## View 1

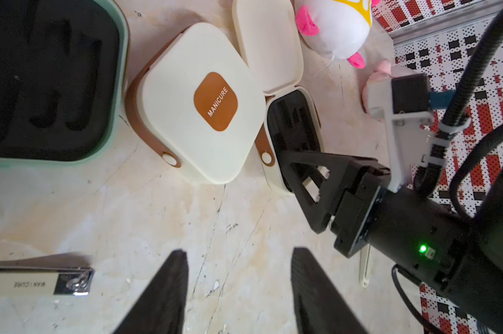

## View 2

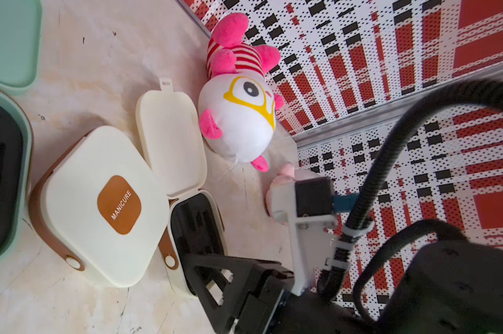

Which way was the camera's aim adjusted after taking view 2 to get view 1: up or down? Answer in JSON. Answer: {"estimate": "down"}
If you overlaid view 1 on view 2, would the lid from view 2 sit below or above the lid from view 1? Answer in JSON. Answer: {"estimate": "below"}
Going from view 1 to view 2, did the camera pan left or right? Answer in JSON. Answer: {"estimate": "right"}
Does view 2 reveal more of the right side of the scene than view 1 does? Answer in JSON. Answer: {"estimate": "yes"}
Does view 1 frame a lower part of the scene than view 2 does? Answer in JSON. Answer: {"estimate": "yes"}
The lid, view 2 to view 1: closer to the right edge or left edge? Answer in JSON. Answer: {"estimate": "right edge"}
